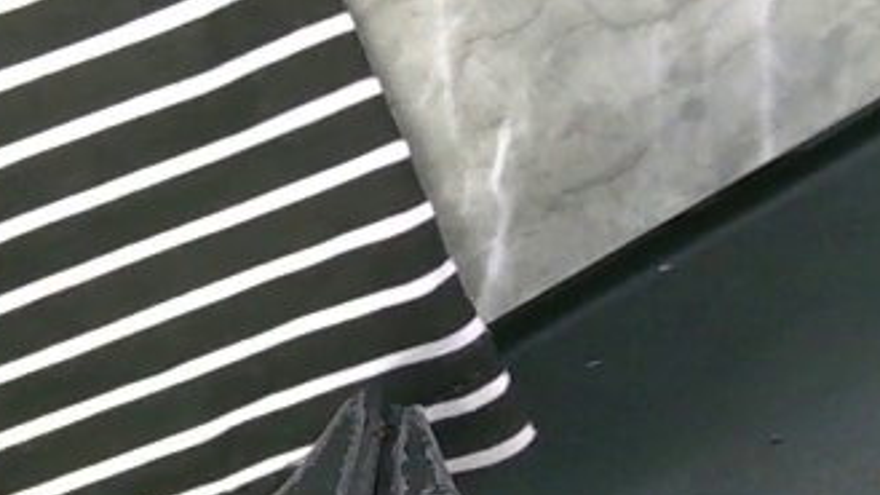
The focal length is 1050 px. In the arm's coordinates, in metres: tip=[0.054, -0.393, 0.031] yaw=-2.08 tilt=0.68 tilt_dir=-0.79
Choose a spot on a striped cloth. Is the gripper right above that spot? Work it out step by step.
Striped cloth: pixel (9, 218)
Where the gripper would land: (368, 389)
Offset right in the picture ≈ -0.051 m
Offset up in the picture ≈ 0.029 m
Picture right, in the arm's axes = (cos(yaw), sin(yaw)) = (cos(-2.08), sin(-2.08)) = (-0.487, -0.873)
Picture up, in the arm's axes = (-sin(yaw), cos(yaw)) = (0.873, -0.487)
Move = offset right * picture right + offset up * picture up = -0.051 * (-0.487, -0.873) + 0.029 * (0.873, -0.487) = (0.050, 0.030) m
New position = tip + move = (0.054, -0.393) + (0.050, 0.030) = (0.104, -0.363) m
Length of the move = sqrt(0.050^2 + 0.030^2) = 0.058 m
Lined up (within 0.02 m)? 0.058 >= 0.02, so no
